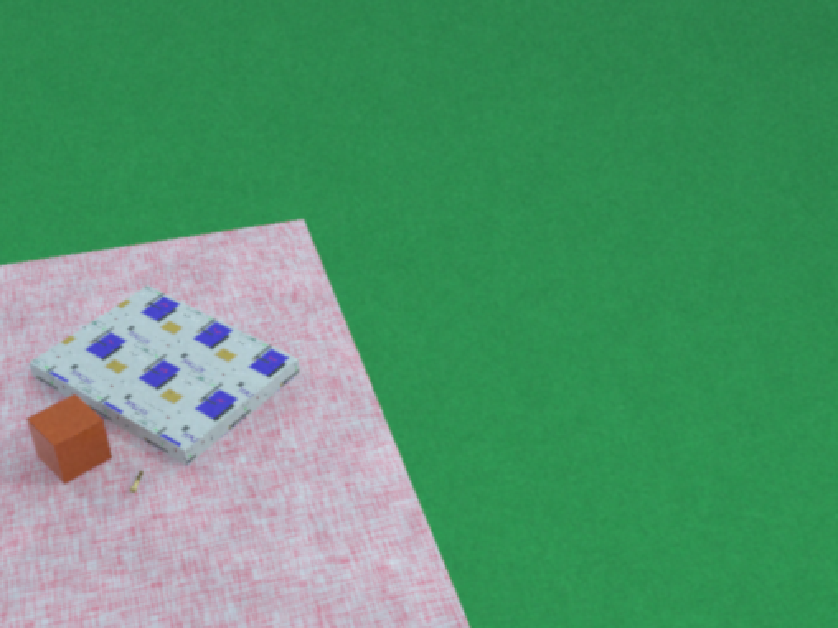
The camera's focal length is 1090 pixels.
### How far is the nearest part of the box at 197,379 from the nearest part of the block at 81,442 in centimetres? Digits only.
2.2

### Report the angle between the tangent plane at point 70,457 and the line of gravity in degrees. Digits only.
0

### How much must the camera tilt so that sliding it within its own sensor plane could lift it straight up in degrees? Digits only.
38

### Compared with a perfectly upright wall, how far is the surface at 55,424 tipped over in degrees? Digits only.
90

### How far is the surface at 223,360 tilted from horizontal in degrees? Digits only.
0

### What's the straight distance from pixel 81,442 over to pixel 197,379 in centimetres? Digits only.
13.2

